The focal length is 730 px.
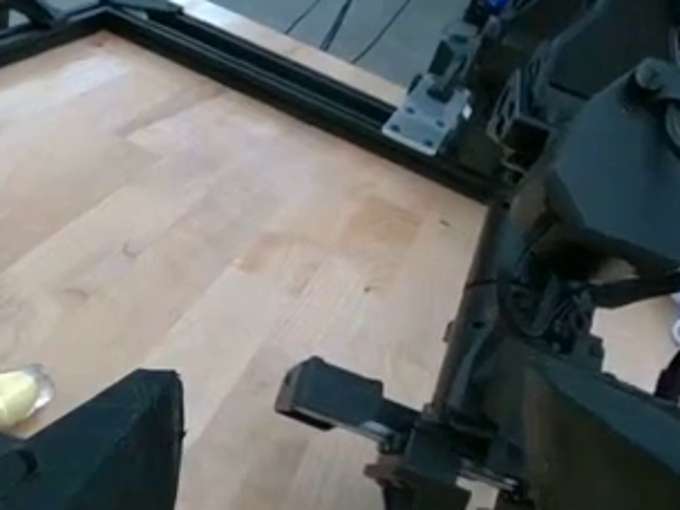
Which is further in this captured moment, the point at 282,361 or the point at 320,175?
the point at 320,175

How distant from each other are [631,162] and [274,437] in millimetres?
205

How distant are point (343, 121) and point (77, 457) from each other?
58.1 cm

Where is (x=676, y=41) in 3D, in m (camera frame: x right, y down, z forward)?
(0.143, -0.091, 0.321)

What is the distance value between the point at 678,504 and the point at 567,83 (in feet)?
0.910

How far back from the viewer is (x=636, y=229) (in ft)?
0.782

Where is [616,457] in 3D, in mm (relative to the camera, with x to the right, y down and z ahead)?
(30, 22, 82)

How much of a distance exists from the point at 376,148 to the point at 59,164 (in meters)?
0.273

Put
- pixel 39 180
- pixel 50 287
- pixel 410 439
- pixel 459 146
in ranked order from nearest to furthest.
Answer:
pixel 410 439
pixel 50 287
pixel 39 180
pixel 459 146

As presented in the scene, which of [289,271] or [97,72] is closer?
[289,271]

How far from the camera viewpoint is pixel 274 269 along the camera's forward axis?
45.9 centimetres

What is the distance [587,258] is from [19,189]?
340 millimetres

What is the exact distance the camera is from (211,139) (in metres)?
0.565

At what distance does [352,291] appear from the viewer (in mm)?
469

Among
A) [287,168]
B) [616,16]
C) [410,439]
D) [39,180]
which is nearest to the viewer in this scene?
[410,439]

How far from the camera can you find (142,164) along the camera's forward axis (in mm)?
505

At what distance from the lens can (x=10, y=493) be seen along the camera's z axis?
0.062 metres

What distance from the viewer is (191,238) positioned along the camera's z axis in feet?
1.494

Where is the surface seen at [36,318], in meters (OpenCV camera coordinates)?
(-0.155, 0.033, 0.359)

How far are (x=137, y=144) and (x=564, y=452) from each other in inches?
18.74

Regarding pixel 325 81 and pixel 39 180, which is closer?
pixel 39 180

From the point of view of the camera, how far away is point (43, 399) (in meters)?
0.320

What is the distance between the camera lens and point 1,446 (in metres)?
0.287
